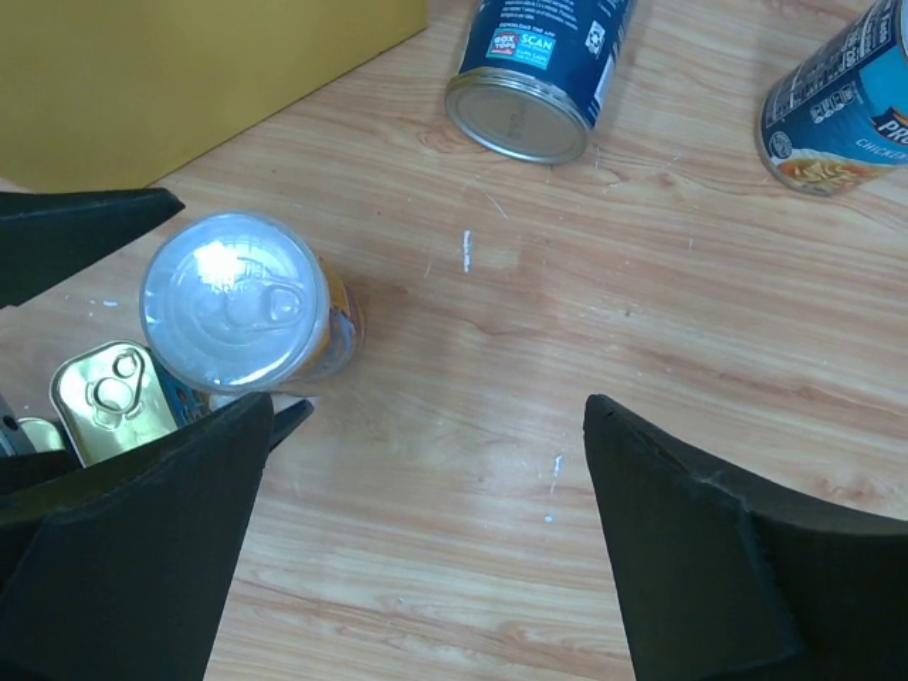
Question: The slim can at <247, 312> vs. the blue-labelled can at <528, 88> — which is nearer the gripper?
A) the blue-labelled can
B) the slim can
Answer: B

